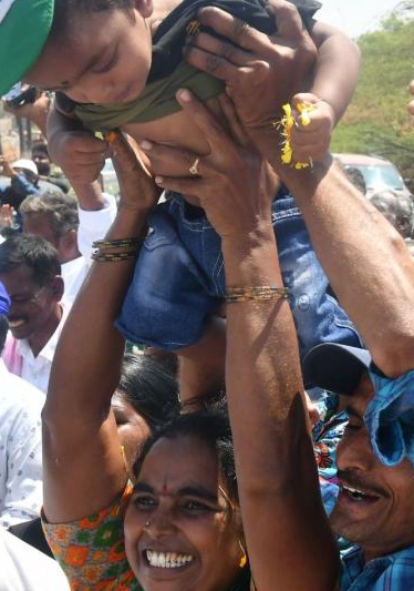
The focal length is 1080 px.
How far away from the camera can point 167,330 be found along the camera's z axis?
229 cm

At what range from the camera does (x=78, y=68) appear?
2.02 meters

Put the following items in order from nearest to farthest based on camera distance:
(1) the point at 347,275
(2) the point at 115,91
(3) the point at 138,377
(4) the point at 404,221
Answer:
(1) the point at 347,275
(2) the point at 115,91
(3) the point at 138,377
(4) the point at 404,221

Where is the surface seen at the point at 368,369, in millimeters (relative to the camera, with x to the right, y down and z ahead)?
(281, 129, 1865)

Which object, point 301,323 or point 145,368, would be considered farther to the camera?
point 145,368

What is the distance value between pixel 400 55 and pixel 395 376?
34.2 m

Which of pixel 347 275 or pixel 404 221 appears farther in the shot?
pixel 404 221

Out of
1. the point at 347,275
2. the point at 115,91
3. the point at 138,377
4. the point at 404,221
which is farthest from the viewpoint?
the point at 404,221

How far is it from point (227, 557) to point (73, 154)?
3.01 ft

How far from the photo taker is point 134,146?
7.92 feet

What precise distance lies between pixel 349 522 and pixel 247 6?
101cm

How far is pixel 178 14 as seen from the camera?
84.4 inches

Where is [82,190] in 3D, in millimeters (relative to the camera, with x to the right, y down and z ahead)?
(-496, -419, 4318)

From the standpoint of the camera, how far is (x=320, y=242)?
1770mm

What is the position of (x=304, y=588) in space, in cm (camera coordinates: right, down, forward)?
(18, 52, 191)

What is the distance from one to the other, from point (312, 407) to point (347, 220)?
2.34 ft

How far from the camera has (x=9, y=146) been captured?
6362cm

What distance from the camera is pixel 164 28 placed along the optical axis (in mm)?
2138

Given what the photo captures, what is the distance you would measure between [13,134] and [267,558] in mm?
70019

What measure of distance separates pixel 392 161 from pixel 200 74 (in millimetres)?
31033

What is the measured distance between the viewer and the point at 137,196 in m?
2.41

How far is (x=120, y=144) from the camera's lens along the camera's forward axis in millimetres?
2375
